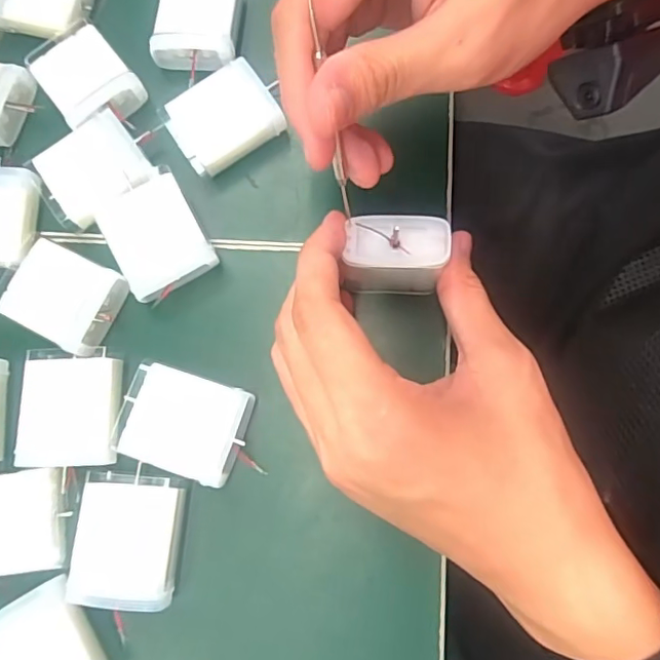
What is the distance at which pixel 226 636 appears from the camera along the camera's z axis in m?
0.250

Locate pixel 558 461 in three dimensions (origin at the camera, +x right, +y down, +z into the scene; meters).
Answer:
(0.076, 0.044, 0.196)

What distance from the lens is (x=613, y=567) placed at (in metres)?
0.197

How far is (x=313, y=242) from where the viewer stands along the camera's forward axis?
0.685 ft

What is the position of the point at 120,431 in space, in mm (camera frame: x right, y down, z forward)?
(-90, 43, 247)

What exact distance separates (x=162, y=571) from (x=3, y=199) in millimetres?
186

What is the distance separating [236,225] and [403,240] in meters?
0.097

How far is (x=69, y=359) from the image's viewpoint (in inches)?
10.04

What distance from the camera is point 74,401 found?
25.1cm

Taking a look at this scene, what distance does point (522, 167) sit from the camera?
1.372ft

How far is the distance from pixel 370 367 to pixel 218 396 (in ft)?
0.292

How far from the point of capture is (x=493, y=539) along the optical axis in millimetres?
197

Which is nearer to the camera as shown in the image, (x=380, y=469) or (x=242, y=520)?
(x=380, y=469)

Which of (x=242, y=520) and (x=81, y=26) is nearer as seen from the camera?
(x=242, y=520)

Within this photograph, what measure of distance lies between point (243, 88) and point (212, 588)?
0.230 m

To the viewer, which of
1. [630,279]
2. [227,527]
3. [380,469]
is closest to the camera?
[380,469]

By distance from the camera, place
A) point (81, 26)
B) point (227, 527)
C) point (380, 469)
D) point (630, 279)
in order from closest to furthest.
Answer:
point (380, 469) → point (227, 527) → point (81, 26) → point (630, 279)

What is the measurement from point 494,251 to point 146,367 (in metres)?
0.274

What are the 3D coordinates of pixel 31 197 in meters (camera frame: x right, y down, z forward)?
(-0.145, -0.064, 0.271)

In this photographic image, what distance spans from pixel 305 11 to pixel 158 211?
12.3 centimetres

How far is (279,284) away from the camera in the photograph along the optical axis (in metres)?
0.272

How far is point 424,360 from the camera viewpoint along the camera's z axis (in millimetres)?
260
